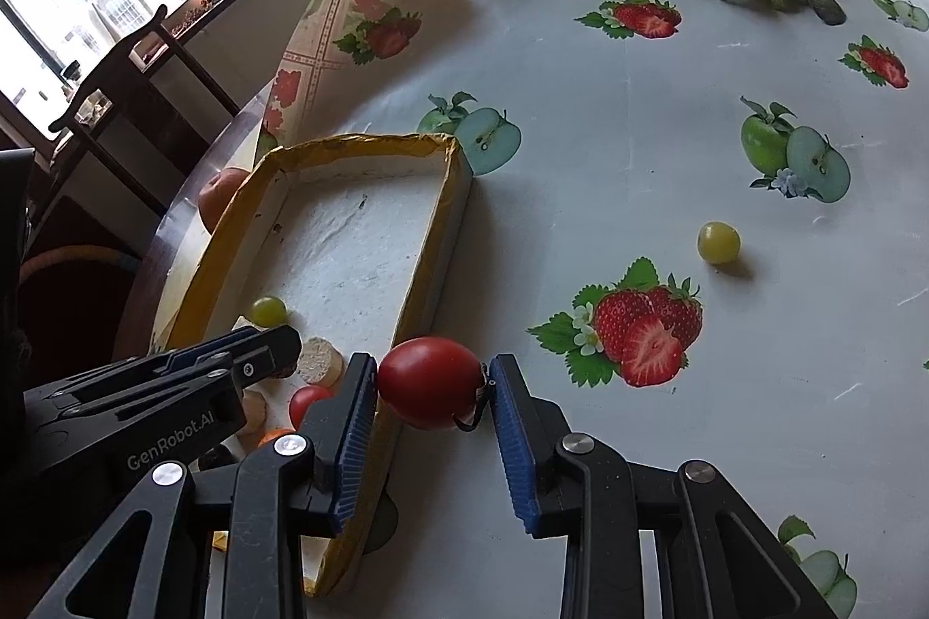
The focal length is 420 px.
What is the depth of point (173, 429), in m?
0.089
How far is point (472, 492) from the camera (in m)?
0.186
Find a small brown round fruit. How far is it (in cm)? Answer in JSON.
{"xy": [220, 190], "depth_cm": 33.3}
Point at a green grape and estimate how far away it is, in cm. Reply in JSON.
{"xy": [719, 241], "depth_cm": 18.6}
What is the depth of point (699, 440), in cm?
15.5
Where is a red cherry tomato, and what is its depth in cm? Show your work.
Position in the image: (428, 379)
Opposite edges: (397, 346), (467, 416)
Size in the image = sqrt((467 - 397)^2 + (416 - 346)^2) = 99 px
Actual size ≈ 3.0 cm
Depth = focal length * actual size / size in the image = 420 * 3.0 / 99 = 12.7 cm
